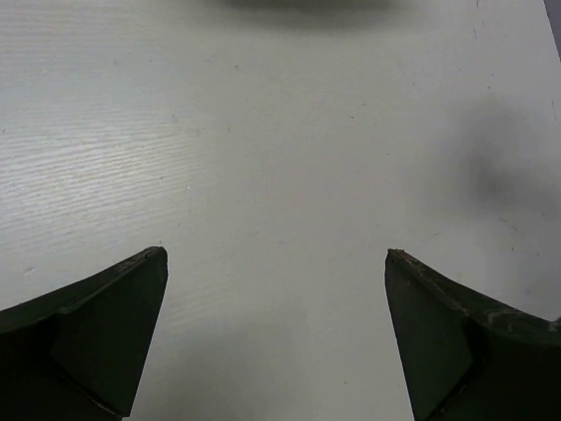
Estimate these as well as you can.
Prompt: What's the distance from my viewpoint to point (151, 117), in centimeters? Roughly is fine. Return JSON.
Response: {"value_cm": 28}

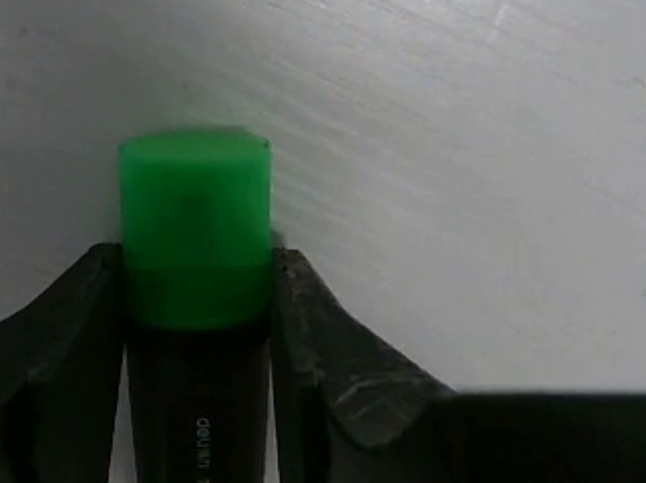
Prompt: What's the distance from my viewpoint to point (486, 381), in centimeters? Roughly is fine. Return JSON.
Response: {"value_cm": 18}

